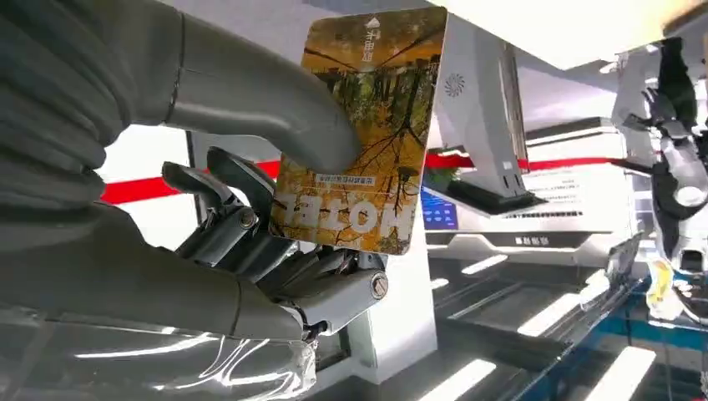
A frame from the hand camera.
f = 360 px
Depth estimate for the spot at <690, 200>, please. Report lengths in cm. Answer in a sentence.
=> I'd say 146 centimetres.
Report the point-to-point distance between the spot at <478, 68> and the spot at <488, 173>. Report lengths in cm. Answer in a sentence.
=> That's roughly 40 centimetres.
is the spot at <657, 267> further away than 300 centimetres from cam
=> No.
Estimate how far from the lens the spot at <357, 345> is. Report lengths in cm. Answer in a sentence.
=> I'd estimate 378 centimetres.
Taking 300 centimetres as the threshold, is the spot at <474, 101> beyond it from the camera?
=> No.
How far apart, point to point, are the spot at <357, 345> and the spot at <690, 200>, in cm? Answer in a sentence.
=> That's roughly 308 centimetres.
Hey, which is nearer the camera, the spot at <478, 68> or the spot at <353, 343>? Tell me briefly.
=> the spot at <478, 68>
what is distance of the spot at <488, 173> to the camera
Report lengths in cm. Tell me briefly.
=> About 140 centimetres from the camera.
